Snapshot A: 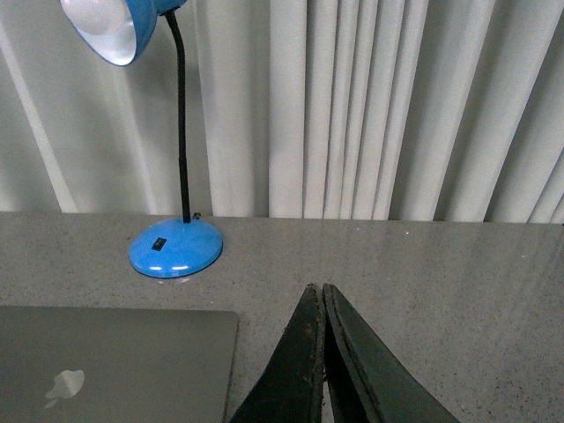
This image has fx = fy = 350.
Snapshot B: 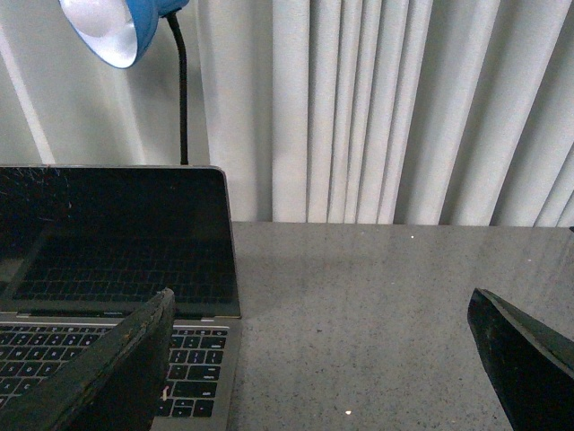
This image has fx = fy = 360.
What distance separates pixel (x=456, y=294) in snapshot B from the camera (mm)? about 475 millimetres
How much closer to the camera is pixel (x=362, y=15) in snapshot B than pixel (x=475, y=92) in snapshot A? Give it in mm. 90 millimetres
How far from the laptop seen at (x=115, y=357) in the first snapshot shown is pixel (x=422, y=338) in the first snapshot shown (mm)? about 338 millimetres
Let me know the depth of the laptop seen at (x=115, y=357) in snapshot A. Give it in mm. about 364 millimetres
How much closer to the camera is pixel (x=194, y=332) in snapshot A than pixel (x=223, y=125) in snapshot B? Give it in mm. 141 millimetres
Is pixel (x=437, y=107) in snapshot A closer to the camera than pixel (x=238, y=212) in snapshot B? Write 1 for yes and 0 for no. 1
